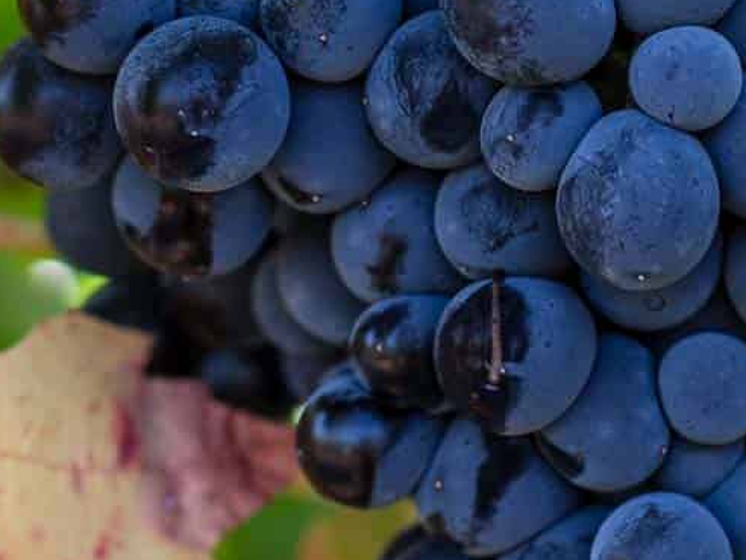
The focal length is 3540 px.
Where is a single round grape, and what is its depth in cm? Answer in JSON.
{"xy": [202, 103], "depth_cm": 32.5}
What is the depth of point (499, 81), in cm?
32.7
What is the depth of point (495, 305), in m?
0.326
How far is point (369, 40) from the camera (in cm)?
33.1
